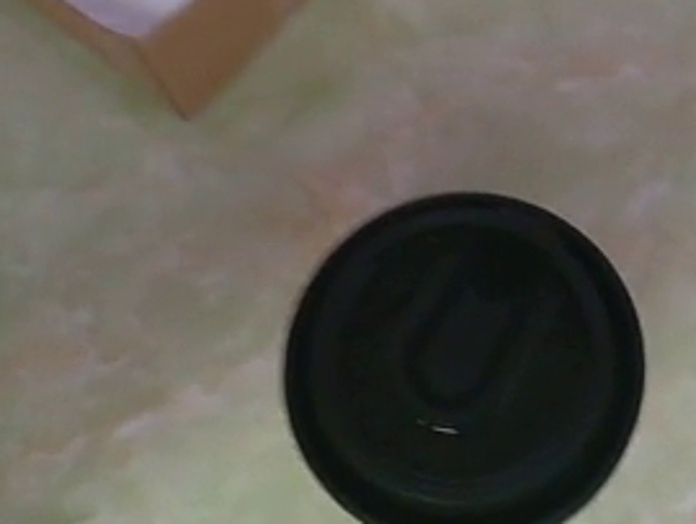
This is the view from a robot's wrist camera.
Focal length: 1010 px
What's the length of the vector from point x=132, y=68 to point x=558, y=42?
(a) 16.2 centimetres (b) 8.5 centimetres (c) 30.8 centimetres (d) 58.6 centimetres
a
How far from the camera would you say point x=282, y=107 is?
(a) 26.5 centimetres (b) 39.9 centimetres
b
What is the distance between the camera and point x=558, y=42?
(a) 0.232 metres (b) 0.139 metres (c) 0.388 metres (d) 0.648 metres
c
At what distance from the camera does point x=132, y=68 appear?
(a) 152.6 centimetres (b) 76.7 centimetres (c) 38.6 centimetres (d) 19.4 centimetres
c
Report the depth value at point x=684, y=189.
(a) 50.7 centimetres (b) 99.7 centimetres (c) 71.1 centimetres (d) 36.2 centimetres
d
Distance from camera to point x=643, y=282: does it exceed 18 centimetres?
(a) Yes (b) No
a
